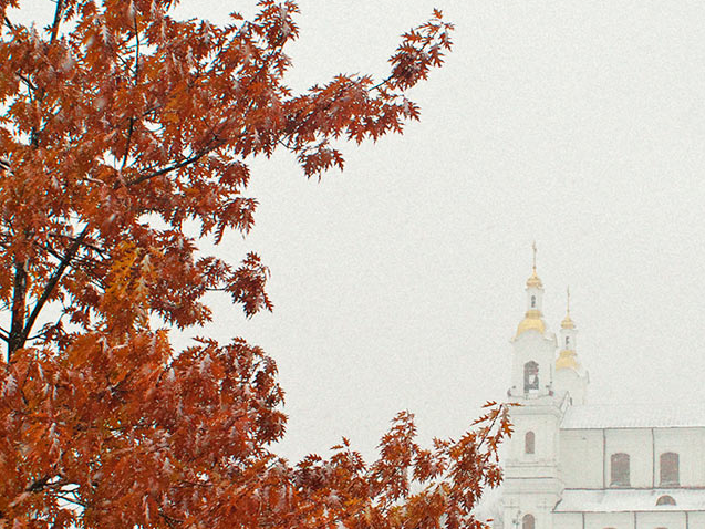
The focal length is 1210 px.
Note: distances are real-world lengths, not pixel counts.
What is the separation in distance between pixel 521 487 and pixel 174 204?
60744mm

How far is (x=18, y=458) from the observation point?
5011 millimetres

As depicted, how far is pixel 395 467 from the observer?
7.00 metres

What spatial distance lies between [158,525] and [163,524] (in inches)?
0.8

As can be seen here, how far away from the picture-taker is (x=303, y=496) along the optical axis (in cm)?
640

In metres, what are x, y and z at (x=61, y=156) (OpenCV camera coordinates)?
(-1.47, -0.54, 6.41)

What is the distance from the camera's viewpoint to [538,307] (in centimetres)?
7146

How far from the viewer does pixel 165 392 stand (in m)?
5.25

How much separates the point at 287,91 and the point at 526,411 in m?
61.1

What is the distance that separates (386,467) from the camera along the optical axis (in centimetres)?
699

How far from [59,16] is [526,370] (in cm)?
6368

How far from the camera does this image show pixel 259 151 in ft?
23.2

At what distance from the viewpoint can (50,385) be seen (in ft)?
16.7

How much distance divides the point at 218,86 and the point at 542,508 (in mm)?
60465

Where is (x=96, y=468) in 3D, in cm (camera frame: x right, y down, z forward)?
(-113, 92, 546)

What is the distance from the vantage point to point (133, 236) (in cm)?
679

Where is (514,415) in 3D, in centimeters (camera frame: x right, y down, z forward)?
(887, 827, 6494)
